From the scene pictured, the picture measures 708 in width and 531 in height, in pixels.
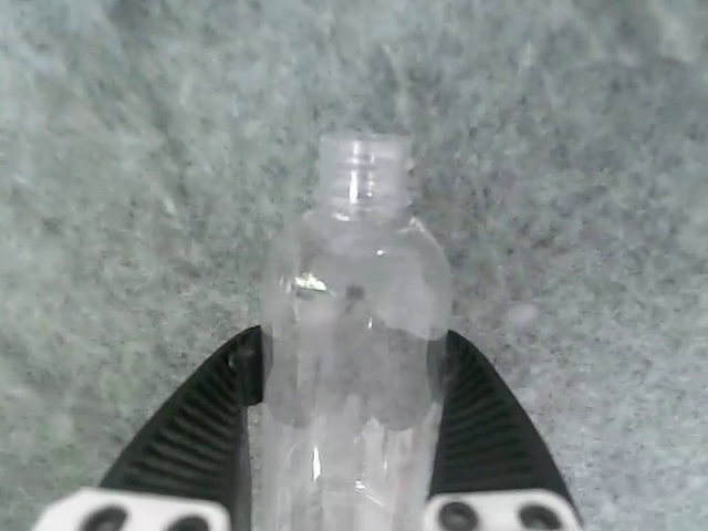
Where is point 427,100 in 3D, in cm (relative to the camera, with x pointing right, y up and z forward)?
(1.4, 3.8, 11.4)

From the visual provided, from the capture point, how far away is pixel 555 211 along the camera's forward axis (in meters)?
0.125

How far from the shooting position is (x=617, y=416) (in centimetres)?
14.9

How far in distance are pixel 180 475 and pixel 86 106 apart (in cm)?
8.1

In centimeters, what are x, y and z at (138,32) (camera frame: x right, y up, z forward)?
(-4.8, 5.0, 10.6)

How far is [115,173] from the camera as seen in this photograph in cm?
11.7

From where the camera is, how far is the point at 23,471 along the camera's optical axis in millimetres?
146

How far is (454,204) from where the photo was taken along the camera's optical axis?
0.123m

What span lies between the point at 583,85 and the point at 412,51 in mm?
40

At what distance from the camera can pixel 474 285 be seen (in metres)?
0.131

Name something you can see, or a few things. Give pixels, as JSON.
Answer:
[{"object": "clear uncapped bottle", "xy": [356, 300]}]

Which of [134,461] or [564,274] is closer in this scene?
[134,461]

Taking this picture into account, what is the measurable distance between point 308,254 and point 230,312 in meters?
0.030

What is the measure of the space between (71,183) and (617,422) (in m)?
0.161

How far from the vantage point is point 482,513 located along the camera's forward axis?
0.246 feet

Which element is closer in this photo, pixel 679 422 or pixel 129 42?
pixel 129 42

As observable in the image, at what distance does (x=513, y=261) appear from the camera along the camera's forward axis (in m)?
0.129
